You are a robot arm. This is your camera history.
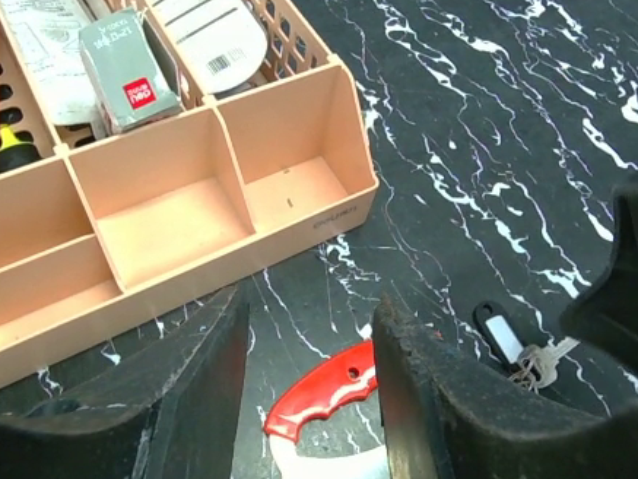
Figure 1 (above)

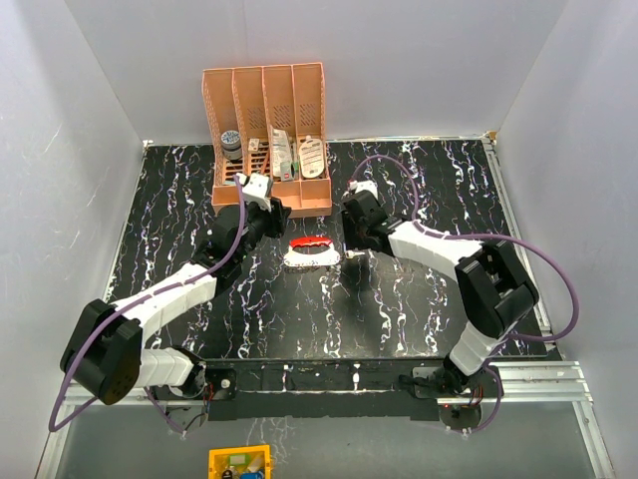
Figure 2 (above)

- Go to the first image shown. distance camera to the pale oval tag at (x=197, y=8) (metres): 0.411
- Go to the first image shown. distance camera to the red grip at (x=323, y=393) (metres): 0.321
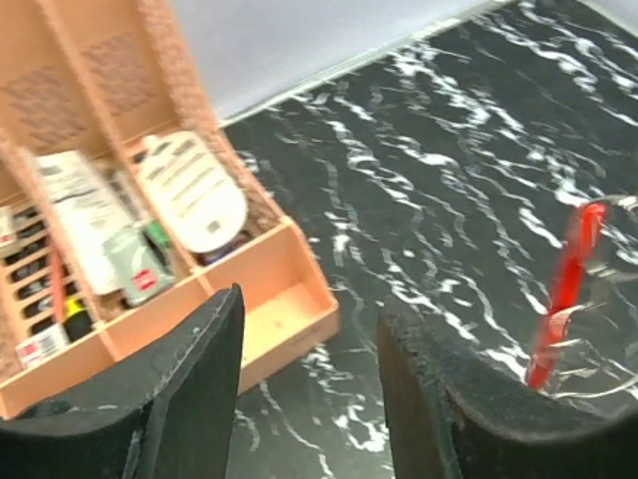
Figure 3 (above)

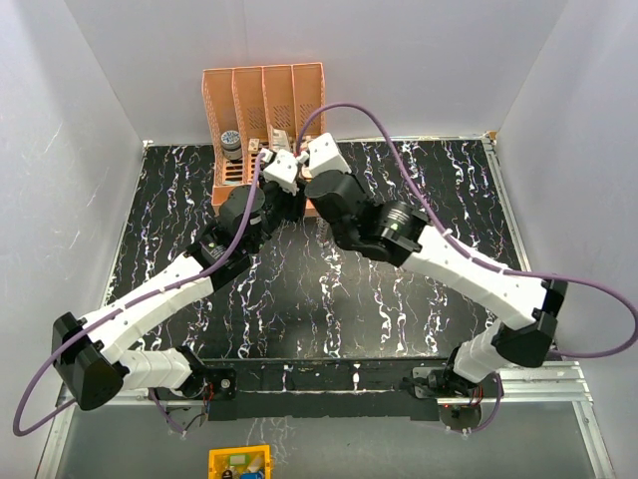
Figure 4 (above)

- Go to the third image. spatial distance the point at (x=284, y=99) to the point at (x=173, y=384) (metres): 0.613
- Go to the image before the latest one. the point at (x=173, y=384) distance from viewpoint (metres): 0.084
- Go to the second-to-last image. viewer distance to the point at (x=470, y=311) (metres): 0.491
